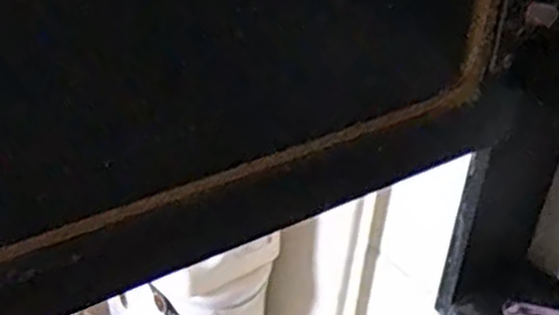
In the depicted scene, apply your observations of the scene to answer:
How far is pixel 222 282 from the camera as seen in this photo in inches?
37.46

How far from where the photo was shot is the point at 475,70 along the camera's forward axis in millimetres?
455

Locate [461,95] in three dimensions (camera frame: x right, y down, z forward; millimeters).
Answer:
(112, -38, 459)

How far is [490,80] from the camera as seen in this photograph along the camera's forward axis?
18.04 inches

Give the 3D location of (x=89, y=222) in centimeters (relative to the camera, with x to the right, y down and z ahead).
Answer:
(-9.1, 3.1, 35.2)

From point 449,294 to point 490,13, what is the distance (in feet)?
0.872

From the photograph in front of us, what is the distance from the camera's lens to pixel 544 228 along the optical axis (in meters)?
0.630

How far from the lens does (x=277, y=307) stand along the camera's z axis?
45.22 inches

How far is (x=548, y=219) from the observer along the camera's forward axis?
62.6 cm

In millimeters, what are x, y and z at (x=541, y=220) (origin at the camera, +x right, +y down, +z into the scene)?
(223, 54, 630)

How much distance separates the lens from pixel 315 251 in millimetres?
1106

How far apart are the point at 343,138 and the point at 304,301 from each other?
75.0 centimetres

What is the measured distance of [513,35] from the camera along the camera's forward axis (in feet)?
1.466

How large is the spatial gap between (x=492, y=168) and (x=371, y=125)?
0.148 metres

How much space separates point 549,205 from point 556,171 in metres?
0.034

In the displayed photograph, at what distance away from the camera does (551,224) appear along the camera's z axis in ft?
2.051

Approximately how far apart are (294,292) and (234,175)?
2.543ft
